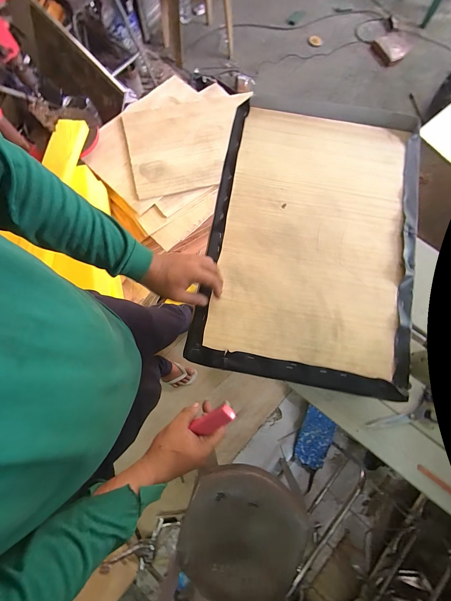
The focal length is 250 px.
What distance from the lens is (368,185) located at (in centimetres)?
59.9

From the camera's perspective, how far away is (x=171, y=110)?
122.7 centimetres

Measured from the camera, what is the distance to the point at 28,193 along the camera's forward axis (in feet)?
1.082

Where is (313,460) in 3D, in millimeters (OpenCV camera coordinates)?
(436, 795, 1258)

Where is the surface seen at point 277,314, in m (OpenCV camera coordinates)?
(0.111, 0.029, 0.536)

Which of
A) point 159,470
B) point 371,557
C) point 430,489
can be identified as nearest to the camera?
point 159,470

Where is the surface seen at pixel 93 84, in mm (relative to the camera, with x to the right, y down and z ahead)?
(-754, -1233, 1447)

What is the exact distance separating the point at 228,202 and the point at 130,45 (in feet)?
6.099

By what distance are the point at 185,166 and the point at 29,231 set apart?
0.939 metres

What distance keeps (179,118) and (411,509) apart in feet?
7.009

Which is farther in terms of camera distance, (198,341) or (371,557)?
(371,557)

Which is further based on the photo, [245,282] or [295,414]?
[295,414]

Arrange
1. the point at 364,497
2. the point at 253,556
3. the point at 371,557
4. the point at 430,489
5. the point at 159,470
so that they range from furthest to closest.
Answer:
the point at 364,497 → the point at 371,557 → the point at 253,556 → the point at 430,489 → the point at 159,470

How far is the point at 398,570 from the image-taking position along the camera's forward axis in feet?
3.541

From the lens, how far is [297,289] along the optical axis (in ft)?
1.788

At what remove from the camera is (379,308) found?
0.541 meters

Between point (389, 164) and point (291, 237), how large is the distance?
1.033ft

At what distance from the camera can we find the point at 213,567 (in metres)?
0.802

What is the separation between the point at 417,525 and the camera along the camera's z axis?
1.128 m

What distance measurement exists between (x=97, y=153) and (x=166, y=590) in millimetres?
2020

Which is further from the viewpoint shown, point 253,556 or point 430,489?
point 253,556

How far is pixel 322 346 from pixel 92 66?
1824mm

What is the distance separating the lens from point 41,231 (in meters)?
0.358
